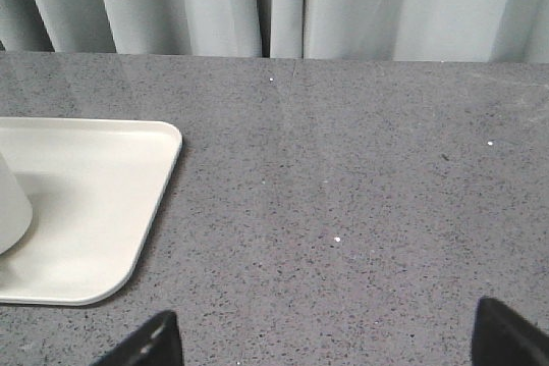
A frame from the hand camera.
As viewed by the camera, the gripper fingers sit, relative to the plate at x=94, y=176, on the right.
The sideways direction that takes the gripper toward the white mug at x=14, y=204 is left.
